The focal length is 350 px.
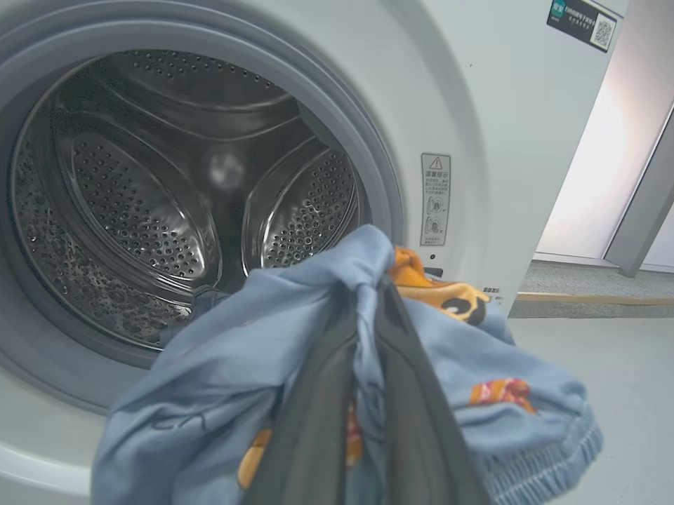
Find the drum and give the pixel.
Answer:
[136,196]

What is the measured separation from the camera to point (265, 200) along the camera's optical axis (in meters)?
0.62

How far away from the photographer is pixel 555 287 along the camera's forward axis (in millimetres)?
1312

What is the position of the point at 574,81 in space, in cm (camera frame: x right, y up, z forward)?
(18.2, 13.3, 24.3)

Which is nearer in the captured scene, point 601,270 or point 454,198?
point 454,198

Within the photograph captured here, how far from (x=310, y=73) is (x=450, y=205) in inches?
6.03

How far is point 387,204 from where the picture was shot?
10.87 inches

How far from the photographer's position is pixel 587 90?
0.814ft

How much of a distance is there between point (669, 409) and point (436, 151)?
3.994 feet

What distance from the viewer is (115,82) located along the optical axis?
50.1 centimetres

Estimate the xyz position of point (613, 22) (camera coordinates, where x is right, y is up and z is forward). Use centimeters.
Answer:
(20.3, 17.0, 22.5)

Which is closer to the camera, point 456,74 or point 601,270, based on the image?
point 456,74

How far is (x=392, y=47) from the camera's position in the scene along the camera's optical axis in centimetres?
22.4

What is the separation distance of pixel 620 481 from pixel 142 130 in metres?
1.14

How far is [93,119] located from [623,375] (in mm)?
1490

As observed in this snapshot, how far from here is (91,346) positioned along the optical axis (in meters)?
0.36

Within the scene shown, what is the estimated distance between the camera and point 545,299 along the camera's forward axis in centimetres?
128.2

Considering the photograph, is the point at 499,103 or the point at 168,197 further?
the point at 168,197
